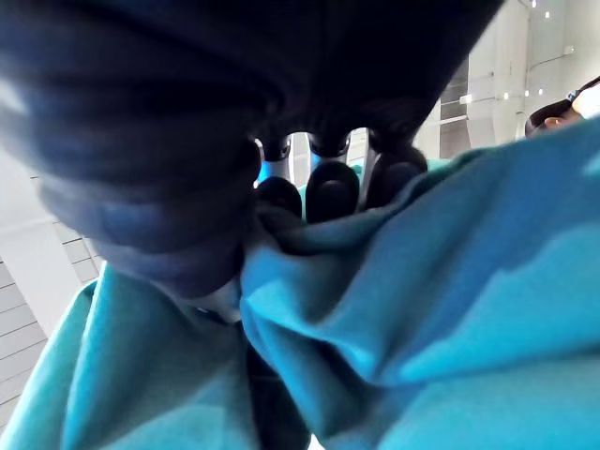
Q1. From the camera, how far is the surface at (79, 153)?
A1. 4.2cm

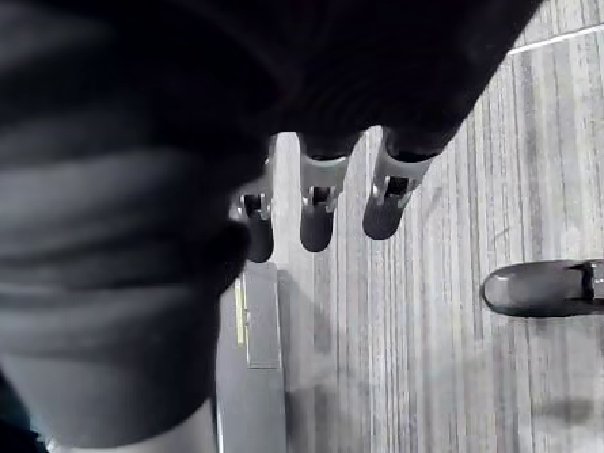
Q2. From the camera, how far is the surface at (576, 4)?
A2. 60.6cm

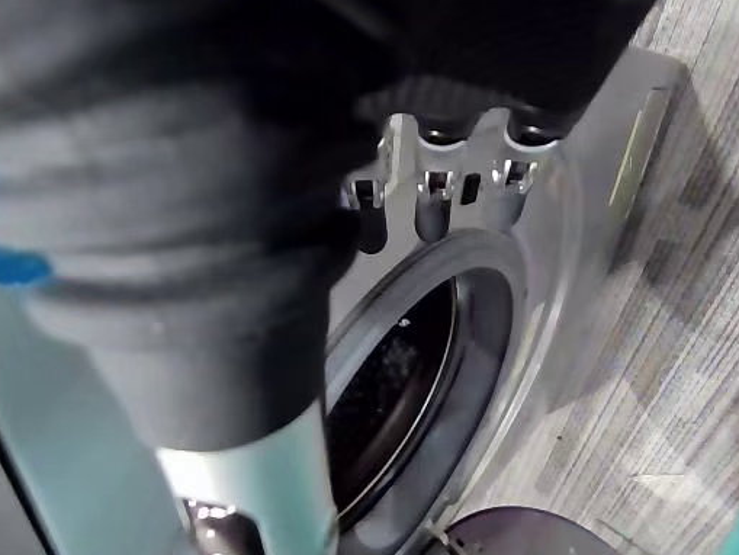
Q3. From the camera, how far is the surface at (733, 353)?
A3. 55.8cm

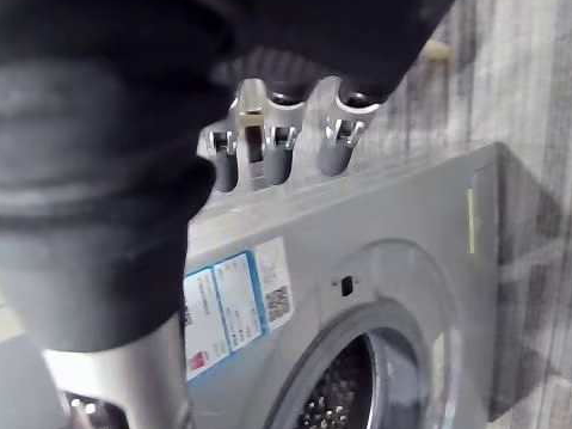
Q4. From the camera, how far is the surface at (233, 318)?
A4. 24.0cm

